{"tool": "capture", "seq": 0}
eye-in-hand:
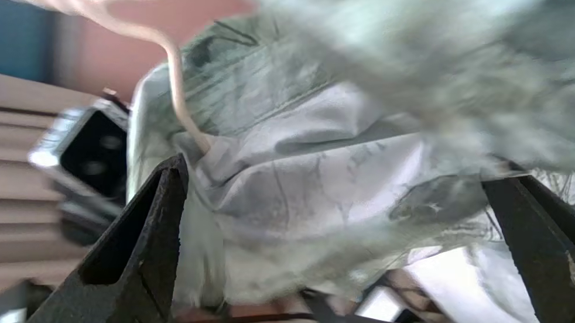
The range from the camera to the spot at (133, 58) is 1.39 metres.
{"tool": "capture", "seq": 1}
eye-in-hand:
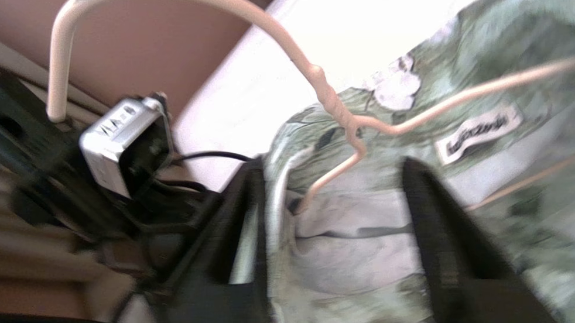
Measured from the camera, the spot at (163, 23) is 1.47 metres away.
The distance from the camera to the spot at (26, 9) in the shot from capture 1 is 1.23 metres.
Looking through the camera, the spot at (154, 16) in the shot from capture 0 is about 1.35 metres away.
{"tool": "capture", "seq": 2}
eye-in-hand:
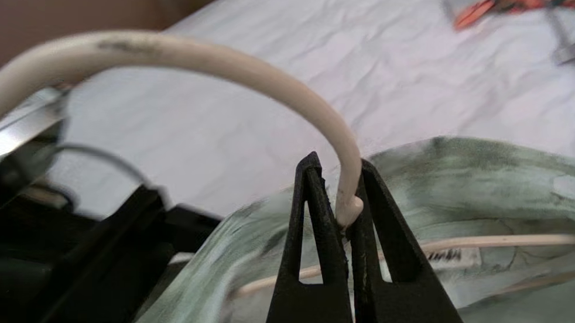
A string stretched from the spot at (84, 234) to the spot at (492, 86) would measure 0.64 metres.
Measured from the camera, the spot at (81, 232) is 0.20 metres away.
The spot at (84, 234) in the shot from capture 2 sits 0.20 metres from the camera.
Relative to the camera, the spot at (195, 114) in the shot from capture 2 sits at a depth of 0.72 metres.
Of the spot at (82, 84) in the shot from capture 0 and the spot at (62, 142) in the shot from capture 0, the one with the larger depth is the spot at (82, 84) in the shot from capture 0.
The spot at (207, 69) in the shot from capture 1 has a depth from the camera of 1.64 metres.
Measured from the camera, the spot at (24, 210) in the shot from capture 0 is 1.30 metres away.
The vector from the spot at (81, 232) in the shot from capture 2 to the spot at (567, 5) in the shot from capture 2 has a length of 0.85 metres.
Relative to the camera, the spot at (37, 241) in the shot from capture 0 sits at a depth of 1.35 metres.
